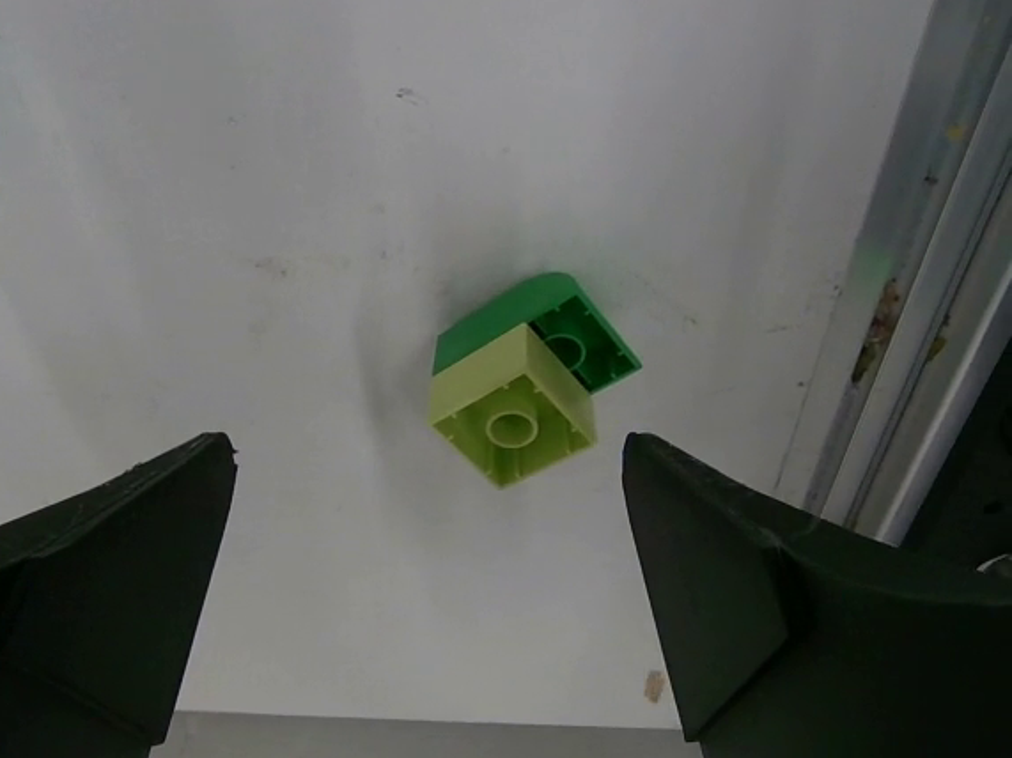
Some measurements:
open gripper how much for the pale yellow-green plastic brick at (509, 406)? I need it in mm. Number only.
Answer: 35
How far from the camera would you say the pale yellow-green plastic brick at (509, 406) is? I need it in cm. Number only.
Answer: 16.7
